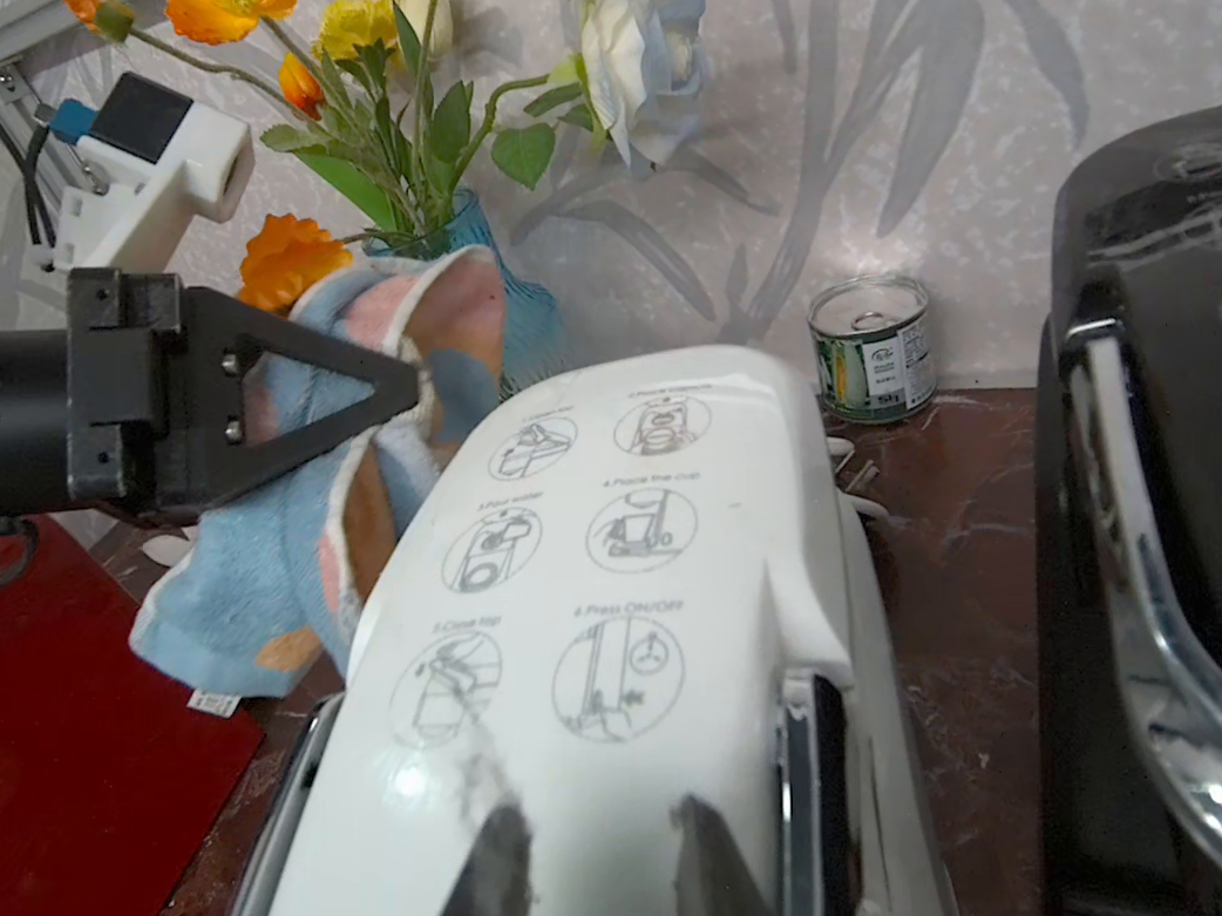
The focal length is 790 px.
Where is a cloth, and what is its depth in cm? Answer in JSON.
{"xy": [258, 599], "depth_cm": 27.3}
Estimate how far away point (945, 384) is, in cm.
52.2
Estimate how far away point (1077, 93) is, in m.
0.436
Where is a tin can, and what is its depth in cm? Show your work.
Pixel: (868, 316)
Edge pixels: (864, 276), (879, 423)
Span in pixels = √((879 - 864)² + (423 - 276)²) = 148 px
Real span ≈ 9.3 cm
Distance from the camera = focal length × real span / span in pixels = 790 × 9.3 / 148 = 49.6 cm
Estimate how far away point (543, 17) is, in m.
0.526
